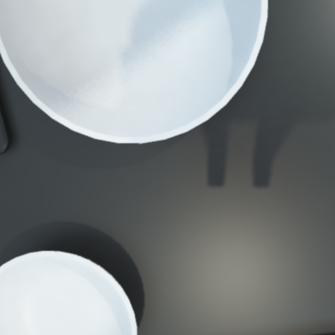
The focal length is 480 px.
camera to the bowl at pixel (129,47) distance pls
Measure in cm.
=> Maybe 28.3 centimeters.
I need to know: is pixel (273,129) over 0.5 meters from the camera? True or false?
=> false
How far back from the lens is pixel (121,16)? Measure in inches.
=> About 11.1 inches from the camera.
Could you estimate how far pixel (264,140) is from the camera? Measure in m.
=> 0.282 meters or so.
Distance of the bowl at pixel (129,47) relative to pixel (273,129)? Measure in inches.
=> My estimate is 3.8 inches.
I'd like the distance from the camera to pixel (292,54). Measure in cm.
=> Depth: 27.3 centimeters.
